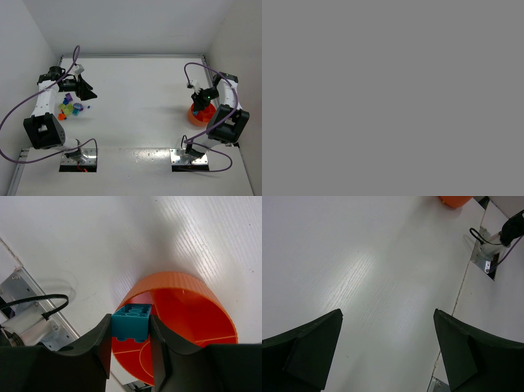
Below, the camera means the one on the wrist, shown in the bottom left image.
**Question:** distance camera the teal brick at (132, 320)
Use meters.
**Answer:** 0.132

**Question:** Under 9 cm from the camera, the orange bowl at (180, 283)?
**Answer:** no

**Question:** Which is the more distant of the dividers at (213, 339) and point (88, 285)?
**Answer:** point (88, 285)

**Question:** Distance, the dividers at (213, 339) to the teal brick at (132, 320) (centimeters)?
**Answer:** 11.1

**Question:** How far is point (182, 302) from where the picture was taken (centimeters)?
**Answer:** 26.1

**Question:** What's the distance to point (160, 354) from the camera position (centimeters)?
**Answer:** 8.5

